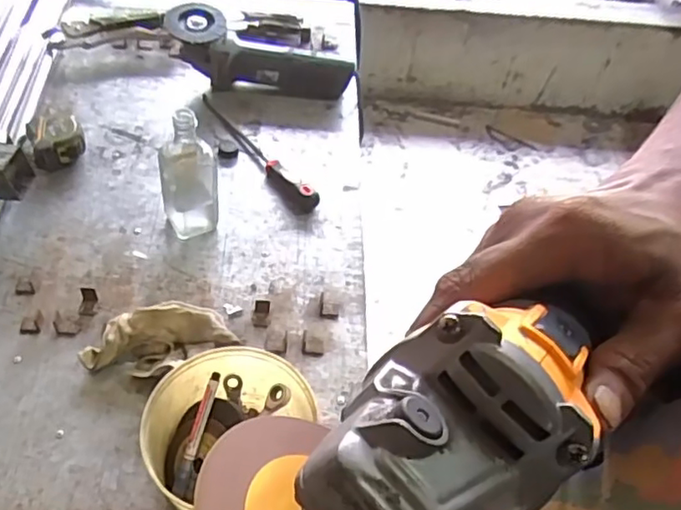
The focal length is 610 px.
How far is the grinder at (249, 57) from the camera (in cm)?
98.5
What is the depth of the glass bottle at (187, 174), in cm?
78.7
